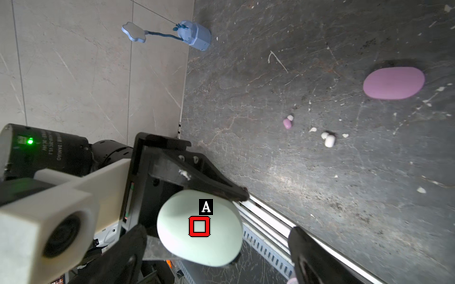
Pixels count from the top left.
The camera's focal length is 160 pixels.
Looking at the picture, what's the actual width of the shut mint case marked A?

Roughly 0.059 meters.

